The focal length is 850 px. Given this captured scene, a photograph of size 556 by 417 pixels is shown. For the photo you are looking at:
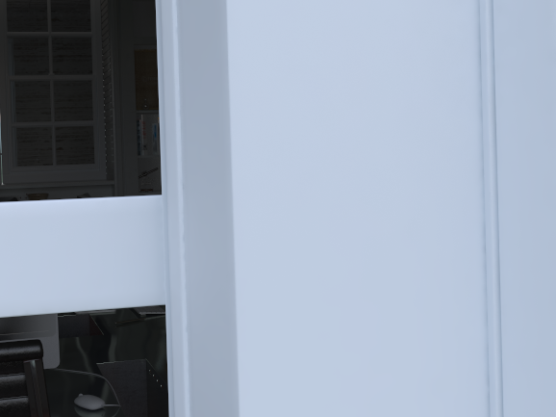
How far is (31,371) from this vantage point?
180 cm

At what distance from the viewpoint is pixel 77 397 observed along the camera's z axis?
2303 millimetres

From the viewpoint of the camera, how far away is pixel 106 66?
5.82 metres

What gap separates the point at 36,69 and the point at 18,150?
584 millimetres

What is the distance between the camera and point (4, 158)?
578cm

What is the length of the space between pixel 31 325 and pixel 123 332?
81cm

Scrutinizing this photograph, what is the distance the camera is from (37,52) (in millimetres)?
5834

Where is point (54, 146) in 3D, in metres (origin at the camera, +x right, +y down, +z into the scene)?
(-1.58, -0.43, 5.89)

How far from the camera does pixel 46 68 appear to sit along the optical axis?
231 inches

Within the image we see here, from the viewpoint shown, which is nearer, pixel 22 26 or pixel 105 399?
pixel 105 399

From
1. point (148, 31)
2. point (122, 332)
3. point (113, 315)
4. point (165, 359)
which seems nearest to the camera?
point (165, 359)

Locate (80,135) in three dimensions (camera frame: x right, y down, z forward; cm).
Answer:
(-142, -52, 597)

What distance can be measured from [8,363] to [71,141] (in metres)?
4.33

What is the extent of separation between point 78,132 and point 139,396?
3517mm

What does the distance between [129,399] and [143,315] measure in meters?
0.75

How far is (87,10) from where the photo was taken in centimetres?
593

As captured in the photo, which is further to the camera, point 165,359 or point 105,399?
point 165,359

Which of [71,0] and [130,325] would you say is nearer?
[130,325]

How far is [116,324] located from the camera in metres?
3.33

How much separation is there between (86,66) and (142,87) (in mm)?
458

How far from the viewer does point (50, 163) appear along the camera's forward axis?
5.92 m

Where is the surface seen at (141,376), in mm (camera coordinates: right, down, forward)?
(-449, 547, 2789)

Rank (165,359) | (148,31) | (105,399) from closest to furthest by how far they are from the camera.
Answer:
(105,399)
(165,359)
(148,31)
